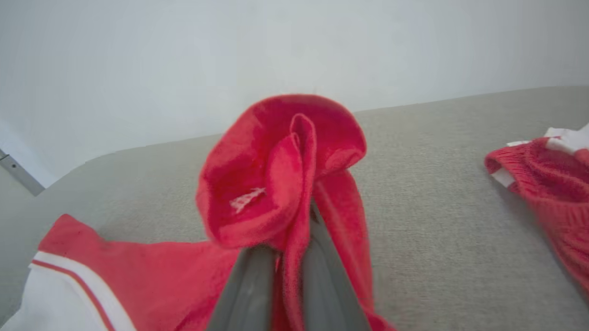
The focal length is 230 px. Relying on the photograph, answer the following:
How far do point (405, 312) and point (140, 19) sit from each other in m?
0.665

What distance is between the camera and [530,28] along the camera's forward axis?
0.355m

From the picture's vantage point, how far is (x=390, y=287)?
5.40 inches

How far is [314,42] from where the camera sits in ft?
1.484

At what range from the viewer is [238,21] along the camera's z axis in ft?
1.519

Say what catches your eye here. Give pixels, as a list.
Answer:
- pinched red cloth (278, 169)

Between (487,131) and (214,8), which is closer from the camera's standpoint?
(487,131)

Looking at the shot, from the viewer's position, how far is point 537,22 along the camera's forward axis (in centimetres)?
34.8

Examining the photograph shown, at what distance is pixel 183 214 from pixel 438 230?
0.787 ft

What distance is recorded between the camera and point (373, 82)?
18.36 inches

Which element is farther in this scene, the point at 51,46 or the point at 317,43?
the point at 51,46

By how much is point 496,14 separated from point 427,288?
1.468 feet

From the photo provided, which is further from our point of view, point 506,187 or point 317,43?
point 317,43

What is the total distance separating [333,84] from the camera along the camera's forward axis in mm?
487

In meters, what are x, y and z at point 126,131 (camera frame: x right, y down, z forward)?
(-0.495, -0.101, 0.696)

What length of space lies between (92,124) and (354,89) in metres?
0.763

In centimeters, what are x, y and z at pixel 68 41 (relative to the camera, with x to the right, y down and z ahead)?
(-54.9, -30.2, 56.9)

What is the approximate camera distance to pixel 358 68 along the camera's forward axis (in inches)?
18.03
